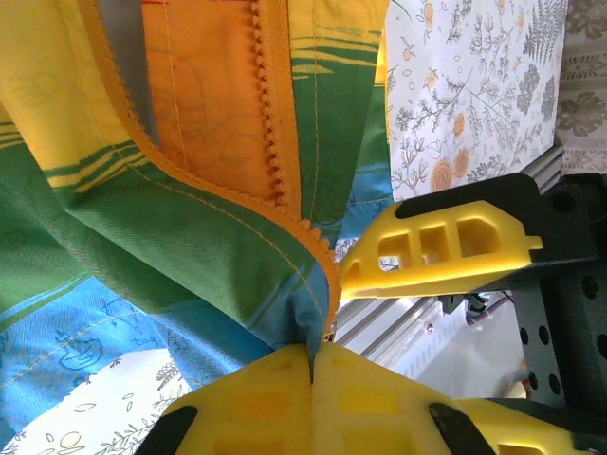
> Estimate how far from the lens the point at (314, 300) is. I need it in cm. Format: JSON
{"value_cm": 8.2}
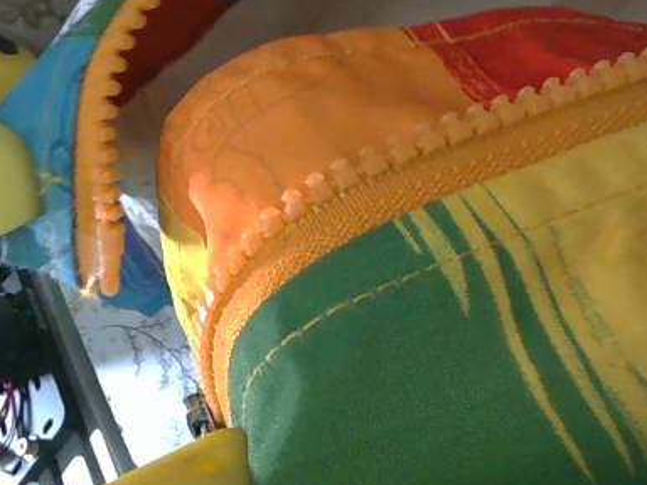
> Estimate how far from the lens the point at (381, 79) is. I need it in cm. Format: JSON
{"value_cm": 8.7}
